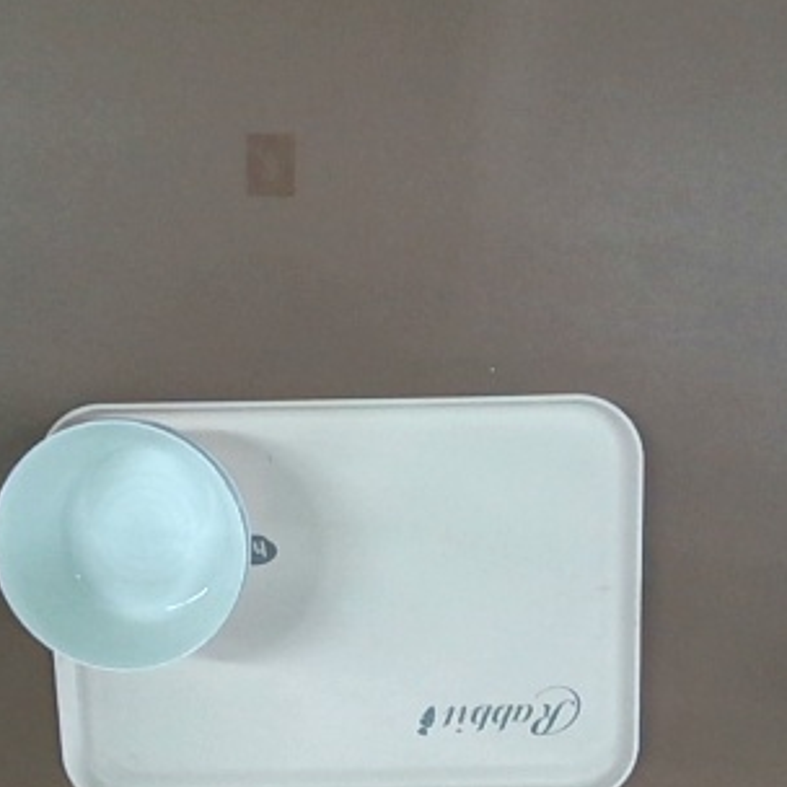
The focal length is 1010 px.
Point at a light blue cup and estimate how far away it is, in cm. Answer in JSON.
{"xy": [120, 529], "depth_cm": 50.4}
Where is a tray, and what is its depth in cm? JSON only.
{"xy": [431, 640], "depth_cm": 52.8}
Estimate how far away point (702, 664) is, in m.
0.532
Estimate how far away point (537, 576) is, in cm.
52.2
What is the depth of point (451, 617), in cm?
52.6
